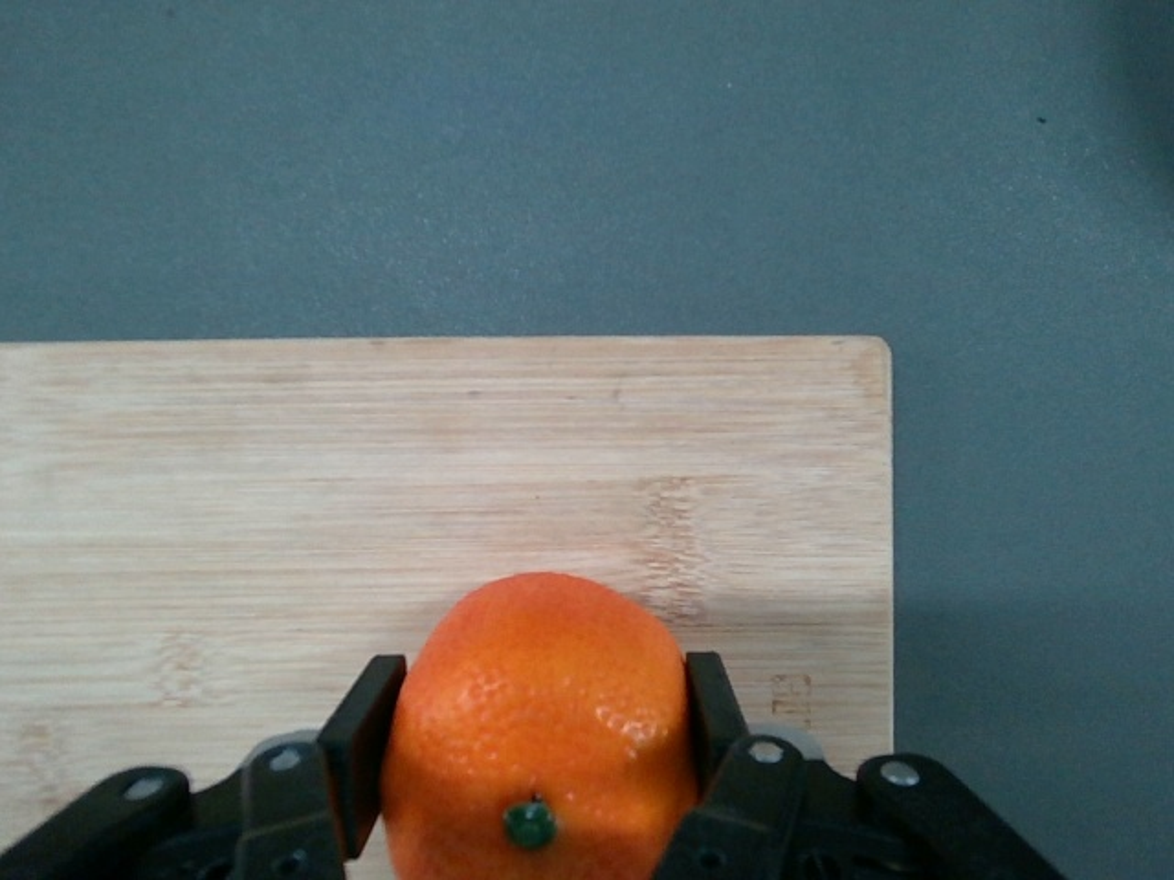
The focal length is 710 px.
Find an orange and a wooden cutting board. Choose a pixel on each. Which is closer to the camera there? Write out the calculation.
Orange: pixel (540, 761), depth ~ 11.9 cm
Wooden cutting board: pixel (239, 521), depth ~ 17.7 cm
Depths: 11.9 < 17.7
Closer to the camera: orange
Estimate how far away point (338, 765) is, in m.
0.119
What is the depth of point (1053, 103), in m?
0.192
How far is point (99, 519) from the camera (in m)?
0.177
